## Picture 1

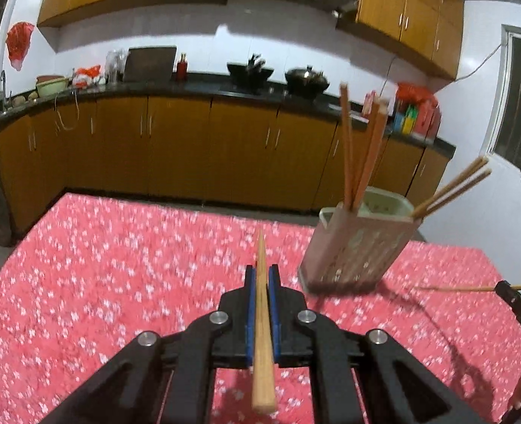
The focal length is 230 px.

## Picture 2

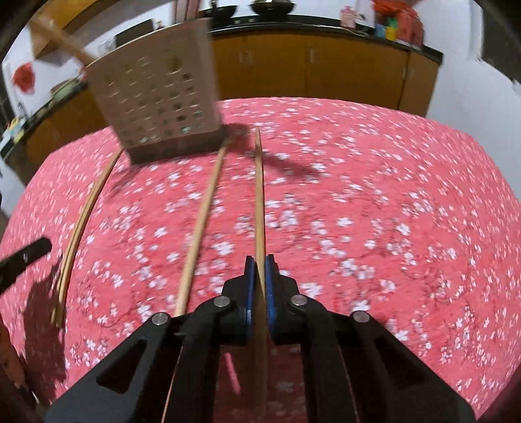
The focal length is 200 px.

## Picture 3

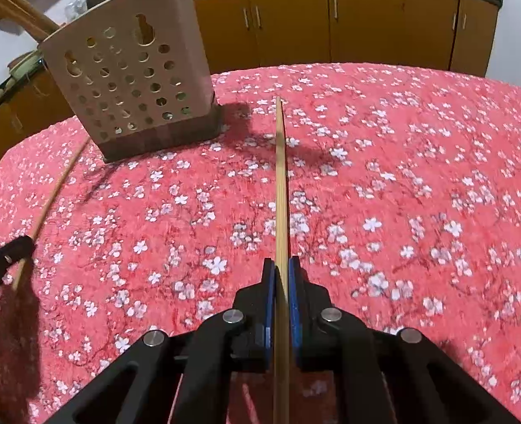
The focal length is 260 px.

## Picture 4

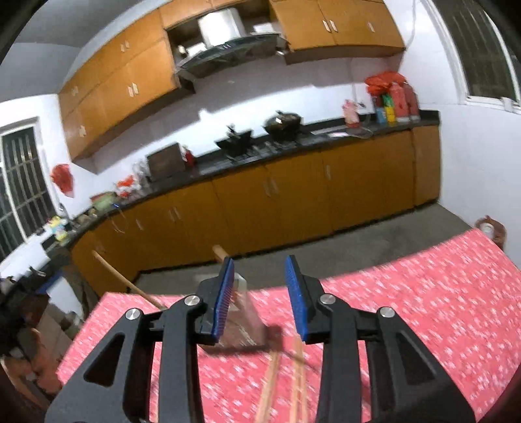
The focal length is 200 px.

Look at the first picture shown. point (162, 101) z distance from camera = 113.5 cm
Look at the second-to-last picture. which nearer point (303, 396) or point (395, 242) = point (303, 396)
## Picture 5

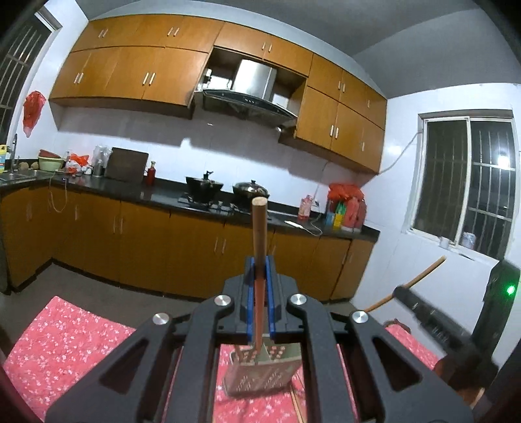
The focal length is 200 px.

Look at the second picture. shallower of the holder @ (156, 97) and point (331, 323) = point (331, 323)
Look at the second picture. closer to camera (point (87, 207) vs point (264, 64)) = point (87, 207)
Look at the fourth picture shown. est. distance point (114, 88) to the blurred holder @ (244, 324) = 207.7 cm
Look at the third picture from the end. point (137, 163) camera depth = 21.7 cm
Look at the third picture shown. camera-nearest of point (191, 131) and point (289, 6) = point (191, 131)
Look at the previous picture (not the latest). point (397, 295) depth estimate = 30.1 cm
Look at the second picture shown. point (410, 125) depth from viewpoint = 25.3 cm
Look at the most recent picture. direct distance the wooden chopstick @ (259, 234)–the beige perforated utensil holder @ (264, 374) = 31.9 cm
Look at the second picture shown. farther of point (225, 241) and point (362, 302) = point (225, 241)
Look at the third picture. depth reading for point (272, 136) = 20.6 cm
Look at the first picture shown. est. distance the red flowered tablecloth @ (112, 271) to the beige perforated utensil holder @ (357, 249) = 32.5 cm
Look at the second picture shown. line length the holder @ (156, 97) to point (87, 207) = 15.0 cm
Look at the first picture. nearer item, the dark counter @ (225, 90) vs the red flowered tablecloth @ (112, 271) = the red flowered tablecloth
